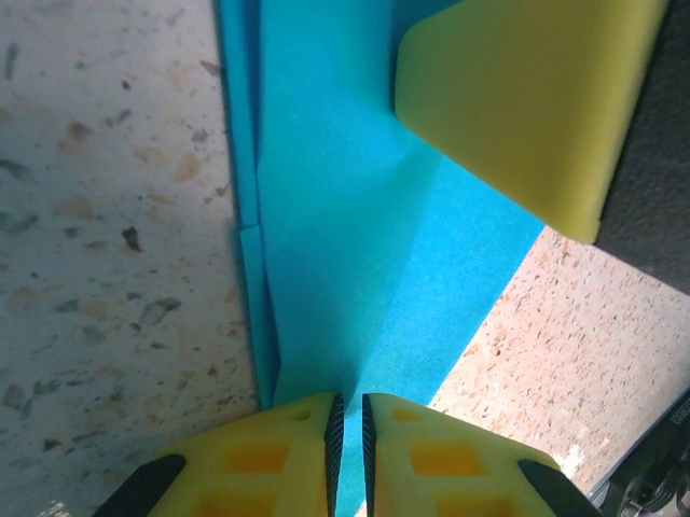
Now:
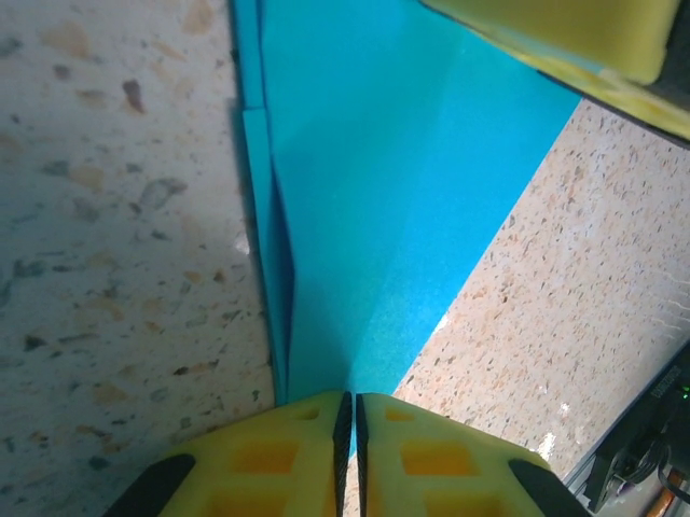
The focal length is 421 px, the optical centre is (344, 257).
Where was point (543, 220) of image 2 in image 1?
[536, 276]
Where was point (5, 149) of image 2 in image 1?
[27, 298]
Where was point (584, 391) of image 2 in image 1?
[592, 424]
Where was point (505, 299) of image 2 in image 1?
[498, 353]
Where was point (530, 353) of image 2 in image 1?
[529, 397]
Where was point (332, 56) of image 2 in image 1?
[312, 175]
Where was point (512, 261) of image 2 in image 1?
[504, 317]
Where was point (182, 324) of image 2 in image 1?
[180, 413]
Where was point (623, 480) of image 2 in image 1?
[639, 508]
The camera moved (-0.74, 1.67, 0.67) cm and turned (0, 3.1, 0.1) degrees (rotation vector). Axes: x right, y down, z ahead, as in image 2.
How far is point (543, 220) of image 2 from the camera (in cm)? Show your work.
Match in image 1: (536, 276)
Lens distortion: small
Corrected for the turn = (536, 276) rotated by (0, -3.1, -0.1) degrees = (509, 275)
Parallax in y = 275 − 220 = 55 px
Pixels from centre = 275 − 257 = 18 px
Depth = (focal length × move down − pixels from centre × move ahead) / parallax = (421 × 1.67 − 18 × 0.67) / 55 = (703.07 − 12.06) / 55 = 691.01 / 55 = 12.6 cm
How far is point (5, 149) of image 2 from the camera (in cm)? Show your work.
Match in image 1: (27, 298)
Lens distortion: small
Corrected for the turn = (27, 298) rotated by (0, -3.1, -0.1) degrees = (-10, 300)
Parallax in y = 300 − 149 = 151 px
Pixels from centre = 300 − 257 = 43 px
Depth = (focal length × move down − pixels from centre × move ahead) / parallax = (421 × 1.67 − 43 × 0.67) / 151 = (703.07 − 28.81) / 151 = 674.26 / 151 = 4.5 cm
